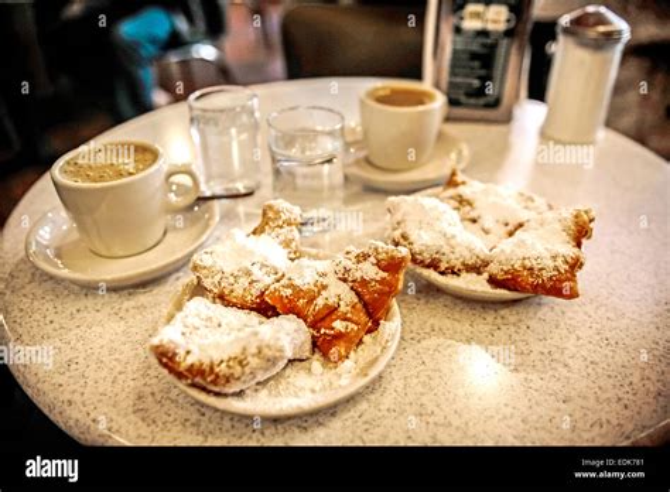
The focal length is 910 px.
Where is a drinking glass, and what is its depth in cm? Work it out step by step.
Location: (307, 157)
Edges: (300, 106), (317, 228)
Apparent size = √((317 − 300)² + (228 − 106)²) = 123 px
True size ≈ 10.2 cm
Distance from the camera = focal length × true size / apparent size = 910 × 10.2 / 123 = 75.5 cm
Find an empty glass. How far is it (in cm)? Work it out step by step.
Location: (226, 139)
Edges: (221, 85), (232, 195)
Apparent size = √((232 − 221)² + (195 − 85)²) = 111 px
True size ≈ 9.8 cm
Distance from the camera = focal length × true size / apparent size = 910 × 9.8 / 111 = 80.3 cm
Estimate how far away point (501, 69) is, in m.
0.88
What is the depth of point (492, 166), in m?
0.83
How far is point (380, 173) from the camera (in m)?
0.80
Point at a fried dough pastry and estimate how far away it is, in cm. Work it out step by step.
Location: (228, 345)
Edges: (150, 347), (311, 345)
Apparent size = √((311 − 150)² + (347 − 345)²) = 161 px
True size ≈ 9.7 cm
Distance from the camera = focal length × true size / apparent size = 910 × 9.7 / 161 = 54.8 cm
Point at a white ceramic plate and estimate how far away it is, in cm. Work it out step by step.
Location: (300, 375)
Edges: (175, 383), (385, 366)
Apparent size = √((385 − 175)² + (383 − 366)²) = 211 px
True size ≈ 12.9 cm
Distance from the camera = focal length × true size / apparent size = 910 × 12.9 / 211 = 55.6 cm
